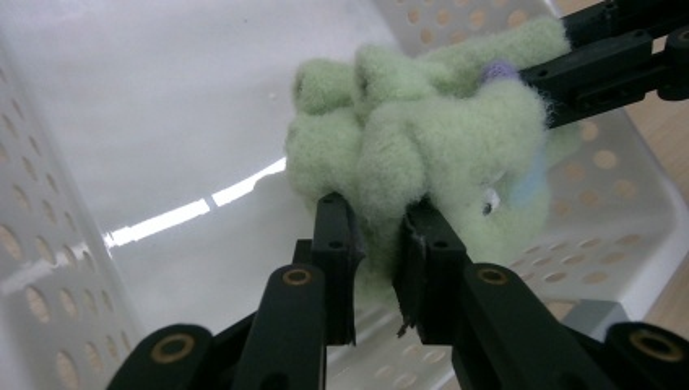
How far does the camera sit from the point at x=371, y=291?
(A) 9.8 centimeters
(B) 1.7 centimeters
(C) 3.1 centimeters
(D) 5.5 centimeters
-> (A)
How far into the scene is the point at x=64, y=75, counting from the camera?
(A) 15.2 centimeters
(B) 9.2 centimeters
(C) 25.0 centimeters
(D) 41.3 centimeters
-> (A)
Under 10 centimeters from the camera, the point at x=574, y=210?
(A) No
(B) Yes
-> (A)
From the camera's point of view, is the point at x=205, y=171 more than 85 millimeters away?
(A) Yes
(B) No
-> (A)
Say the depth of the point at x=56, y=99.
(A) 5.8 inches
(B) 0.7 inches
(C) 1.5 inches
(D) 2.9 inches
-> (A)
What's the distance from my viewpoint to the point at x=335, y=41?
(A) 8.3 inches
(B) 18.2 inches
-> (A)
